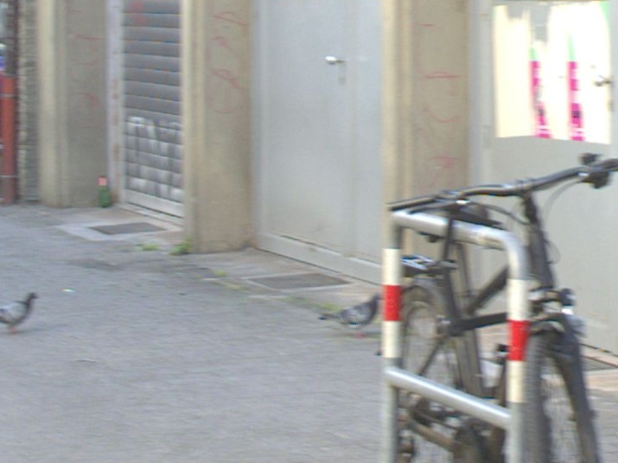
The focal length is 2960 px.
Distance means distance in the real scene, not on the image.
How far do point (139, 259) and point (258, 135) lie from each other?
1019mm

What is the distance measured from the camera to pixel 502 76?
13644 millimetres

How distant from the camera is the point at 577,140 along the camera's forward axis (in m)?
12.8

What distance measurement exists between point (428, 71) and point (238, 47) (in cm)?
356

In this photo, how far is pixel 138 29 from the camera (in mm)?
20467

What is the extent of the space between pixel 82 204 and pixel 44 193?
0.54 meters

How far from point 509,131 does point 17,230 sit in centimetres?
639

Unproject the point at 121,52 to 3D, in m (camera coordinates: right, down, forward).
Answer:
(-1.30, -1.23, 20.49)

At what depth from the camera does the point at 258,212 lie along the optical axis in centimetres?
1711

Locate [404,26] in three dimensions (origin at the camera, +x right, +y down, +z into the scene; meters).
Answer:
(0.44, -0.94, 13.65)

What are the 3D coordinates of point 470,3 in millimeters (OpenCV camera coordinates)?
(743, -1041, 13599)

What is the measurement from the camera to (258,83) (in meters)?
17.0

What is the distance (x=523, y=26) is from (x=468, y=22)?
1.03 feet

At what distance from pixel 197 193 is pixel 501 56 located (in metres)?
5.81

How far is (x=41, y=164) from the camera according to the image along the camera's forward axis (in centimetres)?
2096

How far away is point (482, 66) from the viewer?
13.7m

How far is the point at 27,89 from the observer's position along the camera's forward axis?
20877 mm

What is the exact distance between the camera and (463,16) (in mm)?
13638
